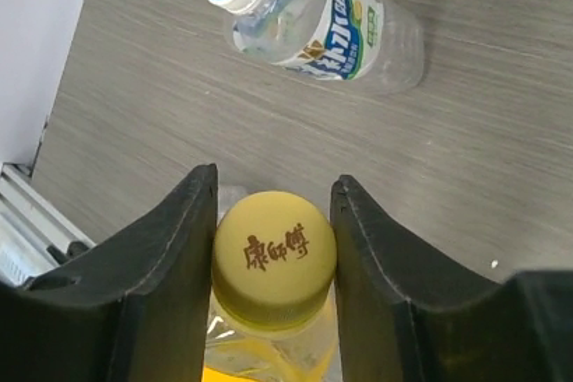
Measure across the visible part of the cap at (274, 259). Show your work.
True span ~ 3.2 cm
Endpoints: (274, 192), (274, 330)
Span in the image = 330 - 192 = 138 px
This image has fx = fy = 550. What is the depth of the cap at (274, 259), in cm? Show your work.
Distance = focal length * true span / span in the image = 550 * 3.2 / 138 = 12.8 cm
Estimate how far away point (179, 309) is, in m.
0.09
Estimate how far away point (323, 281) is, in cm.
12.3
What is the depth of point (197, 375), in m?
0.11
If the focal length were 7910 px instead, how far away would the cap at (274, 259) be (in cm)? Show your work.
Distance = focal length * true span / span in the image = 7910 * 3.2 / 138 = 183.4 cm
